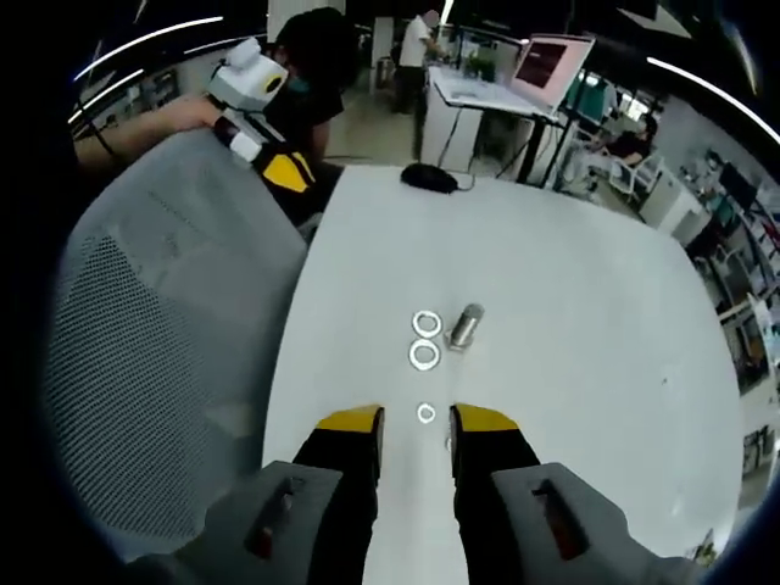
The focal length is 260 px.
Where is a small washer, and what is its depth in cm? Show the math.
Pixel: (423, 366)
Endpoints: (412, 343), (434, 365)
Span in pixels = sqrt((434 - 412)**2 + (365 - 343)**2) = 31 px
Real span ~ 3.5 cm
Depth = focal length * real span / span in pixels = 260 * 3.5 / 31 = 29.4 cm
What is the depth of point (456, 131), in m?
1.777
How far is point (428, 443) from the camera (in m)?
0.221
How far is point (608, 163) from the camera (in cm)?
140.3
